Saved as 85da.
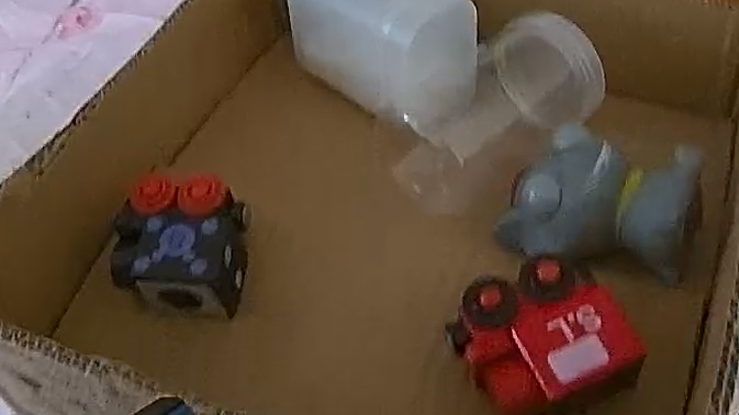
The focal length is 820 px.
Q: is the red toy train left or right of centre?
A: right
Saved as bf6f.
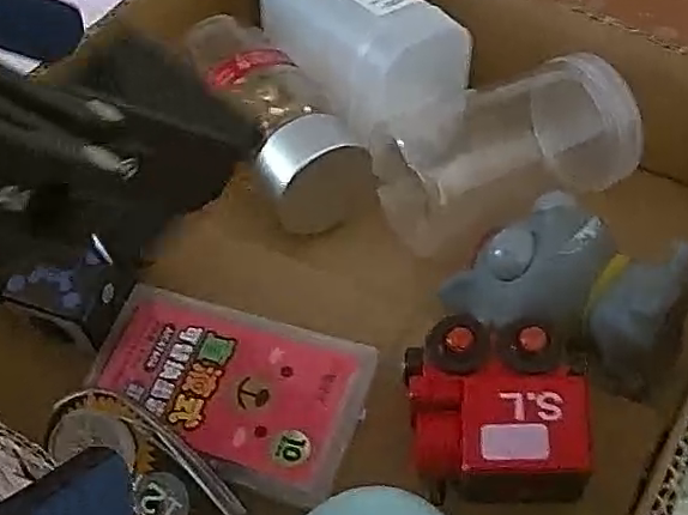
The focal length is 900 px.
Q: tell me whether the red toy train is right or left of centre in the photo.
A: right
